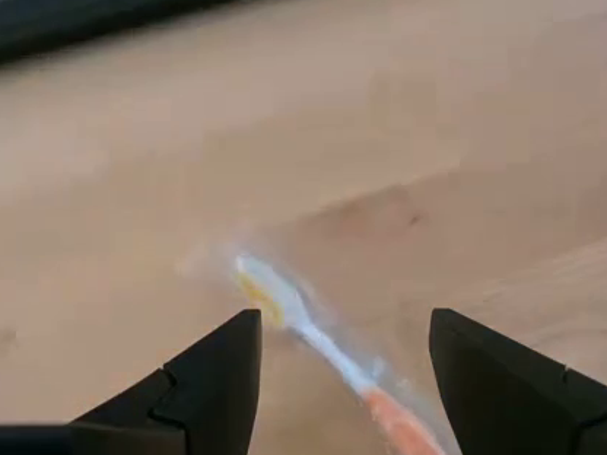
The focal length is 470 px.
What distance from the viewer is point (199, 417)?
63 mm

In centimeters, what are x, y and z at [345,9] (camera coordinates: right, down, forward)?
(1.9, -10.2, 22.3)

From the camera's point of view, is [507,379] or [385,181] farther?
[385,181]

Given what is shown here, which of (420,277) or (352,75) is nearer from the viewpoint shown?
(420,277)

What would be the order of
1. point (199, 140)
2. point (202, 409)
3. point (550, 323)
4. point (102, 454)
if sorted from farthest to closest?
point (199, 140) → point (550, 323) → point (202, 409) → point (102, 454)

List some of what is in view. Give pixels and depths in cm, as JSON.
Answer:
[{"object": "wrapped toothbrush", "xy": [331, 362], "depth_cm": 16.6}]

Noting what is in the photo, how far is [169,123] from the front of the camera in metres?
0.202

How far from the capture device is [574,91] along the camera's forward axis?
0.672ft

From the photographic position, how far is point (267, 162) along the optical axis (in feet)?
0.639

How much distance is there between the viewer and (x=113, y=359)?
6.57 inches

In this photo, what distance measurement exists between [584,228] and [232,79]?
0.514ft

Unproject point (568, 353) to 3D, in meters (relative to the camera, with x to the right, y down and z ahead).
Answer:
(0.094, 0.045, 0.166)

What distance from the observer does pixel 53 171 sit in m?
0.195

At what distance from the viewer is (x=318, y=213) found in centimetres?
18.6

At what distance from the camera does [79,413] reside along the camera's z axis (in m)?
0.160

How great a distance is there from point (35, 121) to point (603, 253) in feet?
0.778

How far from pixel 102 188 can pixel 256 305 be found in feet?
0.262

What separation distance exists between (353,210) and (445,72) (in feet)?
0.257
